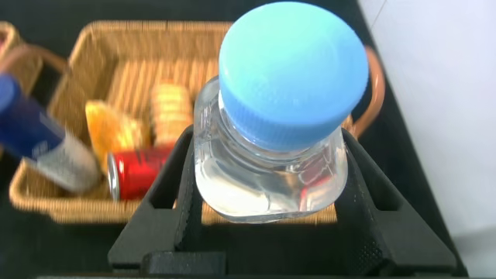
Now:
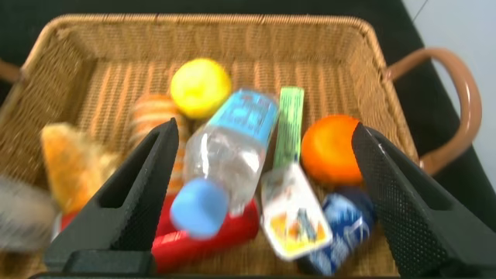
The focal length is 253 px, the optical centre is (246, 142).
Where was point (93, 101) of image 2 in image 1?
[116, 90]
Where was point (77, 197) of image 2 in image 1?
[113, 149]
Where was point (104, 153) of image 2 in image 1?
[132, 120]
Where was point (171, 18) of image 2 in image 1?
[178, 28]
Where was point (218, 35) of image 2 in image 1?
[214, 40]
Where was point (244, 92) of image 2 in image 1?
hidden
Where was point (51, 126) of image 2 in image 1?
[93, 103]
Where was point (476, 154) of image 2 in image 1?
[406, 131]
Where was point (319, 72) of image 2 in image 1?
hidden
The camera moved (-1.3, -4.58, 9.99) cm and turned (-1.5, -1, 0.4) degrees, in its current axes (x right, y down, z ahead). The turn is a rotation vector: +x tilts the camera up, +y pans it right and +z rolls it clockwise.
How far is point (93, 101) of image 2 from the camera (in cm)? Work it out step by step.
Same point in image 1: (116, 90)
Lens distortion: small
With the camera's turn undone = (116, 90) rotated by (1.5, 1, -0.4) degrees = (120, 84)
Parallax in x = 120 − 93 = 27 px
Pixels from centre = 120 − 246 = -126 px
Depth = (focal length × move right − pixels from centre × move ahead) ÷ parallax = (253 × (-1.3) − (-126) × 9.99) ÷ 27 = (-328.9 − (-1258.74)) ÷ 27 = 929.84 ÷ 27 = 34.4 cm
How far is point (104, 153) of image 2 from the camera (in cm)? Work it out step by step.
Same point in image 1: (132, 120)
Lens distortion: small
With the camera's turn undone = (132, 120) rotated by (1.5, 1, -0.4) degrees = (137, 114)
Parallax in y = 114 − 153 = -39 px
Pixels from centre = 114 − 142 = -28 px
Depth = (focal length × move down − pixels from centre × move ahead) ÷ parallax = (253 × (-4.58) − (-28) × 9.99) ÷ (-39) = (-1158.74 − (-279.72)) ÷ (-39) = -879.02 ÷ (-39) = 22.5 cm
